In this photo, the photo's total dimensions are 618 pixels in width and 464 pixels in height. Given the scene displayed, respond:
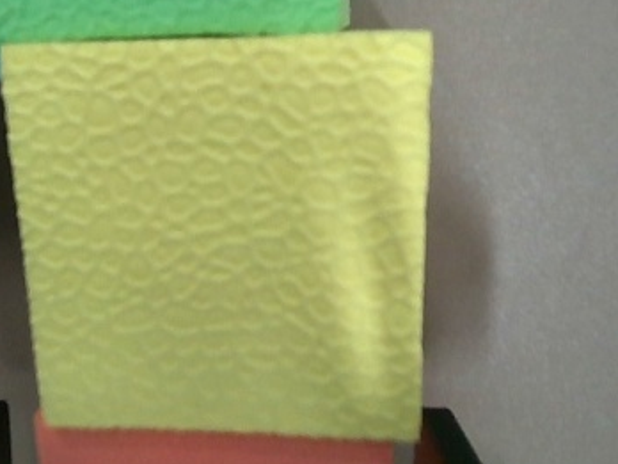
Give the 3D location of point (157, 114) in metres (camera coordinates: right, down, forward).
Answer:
(-0.021, -0.016, 0.093)

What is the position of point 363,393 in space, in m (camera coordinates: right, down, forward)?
(0.008, 0.023, 0.104)

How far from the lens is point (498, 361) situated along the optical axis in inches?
6.66

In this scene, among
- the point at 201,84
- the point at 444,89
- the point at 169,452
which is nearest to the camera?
the point at 201,84

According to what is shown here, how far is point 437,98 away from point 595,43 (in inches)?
1.35

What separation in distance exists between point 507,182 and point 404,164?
7.0 cm

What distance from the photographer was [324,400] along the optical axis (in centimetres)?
10.4

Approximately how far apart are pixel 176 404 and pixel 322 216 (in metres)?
0.037

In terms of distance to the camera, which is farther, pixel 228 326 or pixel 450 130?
pixel 450 130

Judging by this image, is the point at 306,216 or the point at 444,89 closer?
the point at 306,216

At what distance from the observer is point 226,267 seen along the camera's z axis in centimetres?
9.8

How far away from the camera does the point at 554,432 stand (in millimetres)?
174

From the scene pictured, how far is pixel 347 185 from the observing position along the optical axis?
9.5 cm

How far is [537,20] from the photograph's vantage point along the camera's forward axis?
0.146 m

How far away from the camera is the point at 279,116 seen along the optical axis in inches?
3.62

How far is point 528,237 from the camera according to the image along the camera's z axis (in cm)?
16.0

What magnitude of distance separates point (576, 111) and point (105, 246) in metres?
0.106

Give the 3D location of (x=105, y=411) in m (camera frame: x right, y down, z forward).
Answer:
(-0.032, 0.028, 0.107)

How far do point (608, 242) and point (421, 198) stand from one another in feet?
0.272

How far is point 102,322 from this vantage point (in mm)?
102

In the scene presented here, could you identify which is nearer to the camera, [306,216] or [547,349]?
[306,216]

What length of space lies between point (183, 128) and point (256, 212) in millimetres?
15

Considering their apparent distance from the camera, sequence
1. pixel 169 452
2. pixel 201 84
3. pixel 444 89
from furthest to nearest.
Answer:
pixel 444 89 → pixel 169 452 → pixel 201 84
